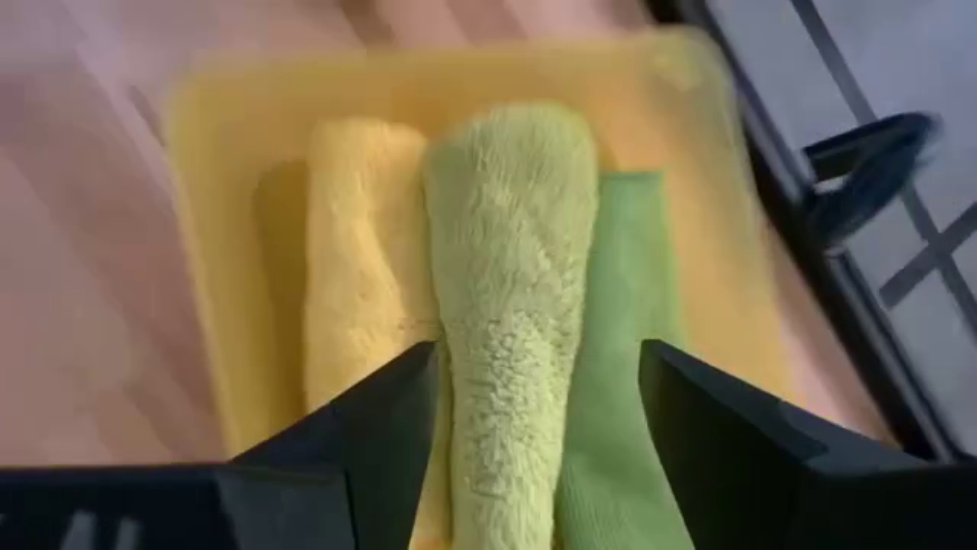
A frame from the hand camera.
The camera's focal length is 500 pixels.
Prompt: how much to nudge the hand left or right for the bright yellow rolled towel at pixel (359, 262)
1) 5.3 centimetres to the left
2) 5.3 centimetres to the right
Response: 1

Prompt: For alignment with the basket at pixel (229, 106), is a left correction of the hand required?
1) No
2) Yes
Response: 2

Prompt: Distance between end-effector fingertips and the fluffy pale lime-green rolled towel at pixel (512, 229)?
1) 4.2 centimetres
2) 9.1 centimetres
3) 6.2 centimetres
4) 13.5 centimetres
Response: 3

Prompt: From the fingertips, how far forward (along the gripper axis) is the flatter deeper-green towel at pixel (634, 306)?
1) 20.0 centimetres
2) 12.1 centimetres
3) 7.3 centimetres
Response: 3

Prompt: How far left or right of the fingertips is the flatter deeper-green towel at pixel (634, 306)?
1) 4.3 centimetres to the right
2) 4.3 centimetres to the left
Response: 1

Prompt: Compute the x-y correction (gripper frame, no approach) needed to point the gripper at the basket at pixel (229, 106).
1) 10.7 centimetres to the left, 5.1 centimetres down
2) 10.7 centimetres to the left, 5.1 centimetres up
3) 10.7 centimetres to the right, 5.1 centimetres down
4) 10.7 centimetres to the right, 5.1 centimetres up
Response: 2

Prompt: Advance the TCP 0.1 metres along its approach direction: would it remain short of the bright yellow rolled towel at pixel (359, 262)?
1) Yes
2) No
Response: 2

